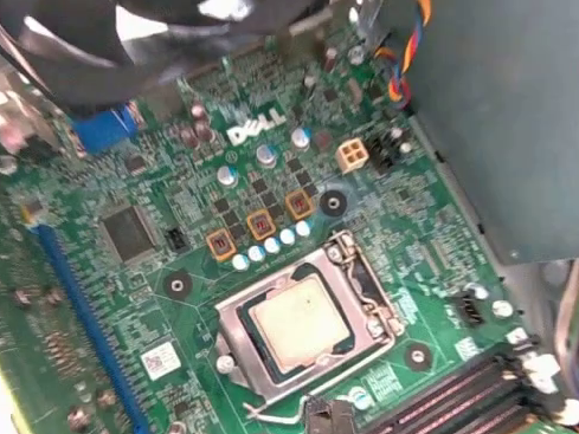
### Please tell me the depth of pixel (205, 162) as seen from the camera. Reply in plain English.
The distance between the camera and pixel (205, 162) comes out to 206mm.

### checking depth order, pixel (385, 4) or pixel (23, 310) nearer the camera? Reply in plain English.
Between pixel (385, 4) and pixel (23, 310), the one that comes first in depth is pixel (23, 310).

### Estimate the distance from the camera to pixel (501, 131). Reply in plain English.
Pixel (501, 131) appears at a camera distance of 172mm.

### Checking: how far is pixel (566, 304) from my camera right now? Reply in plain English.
The estimated depth of pixel (566, 304) from the camera is 199mm.

